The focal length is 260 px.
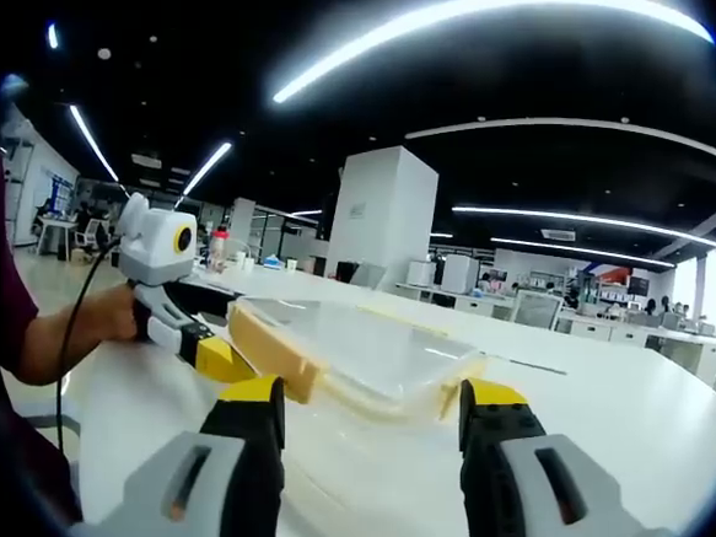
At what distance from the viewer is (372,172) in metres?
3.303

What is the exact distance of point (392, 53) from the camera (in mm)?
1783

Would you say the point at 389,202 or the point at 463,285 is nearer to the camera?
the point at 463,285

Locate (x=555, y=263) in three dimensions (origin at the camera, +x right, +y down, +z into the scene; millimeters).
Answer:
(4405, -118, 4574)

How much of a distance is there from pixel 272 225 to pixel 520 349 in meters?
5.371

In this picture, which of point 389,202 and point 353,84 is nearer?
point 353,84

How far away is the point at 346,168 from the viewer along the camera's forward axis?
3.609m

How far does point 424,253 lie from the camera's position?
11.729ft

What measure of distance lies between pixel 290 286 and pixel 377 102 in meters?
2.613

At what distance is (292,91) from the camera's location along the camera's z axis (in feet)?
7.170

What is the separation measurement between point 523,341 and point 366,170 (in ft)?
10.561

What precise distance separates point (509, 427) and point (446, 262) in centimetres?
272.6

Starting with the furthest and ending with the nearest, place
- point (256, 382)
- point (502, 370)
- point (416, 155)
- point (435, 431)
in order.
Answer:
point (416, 155)
point (502, 370)
point (435, 431)
point (256, 382)

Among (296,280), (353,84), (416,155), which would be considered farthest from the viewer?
(416,155)

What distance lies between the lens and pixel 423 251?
3552mm

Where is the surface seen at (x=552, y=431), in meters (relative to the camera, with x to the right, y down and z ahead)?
(0.183, 0.158, 0.157)

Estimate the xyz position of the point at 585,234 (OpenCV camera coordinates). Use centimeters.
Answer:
(507.7, -79.3, 412.0)

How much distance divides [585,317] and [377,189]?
2.863 m

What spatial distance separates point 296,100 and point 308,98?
0.539 feet

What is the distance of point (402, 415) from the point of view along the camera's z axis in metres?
0.095

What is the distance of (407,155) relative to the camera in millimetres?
3167

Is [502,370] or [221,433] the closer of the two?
[221,433]

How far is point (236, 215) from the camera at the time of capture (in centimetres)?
524.1
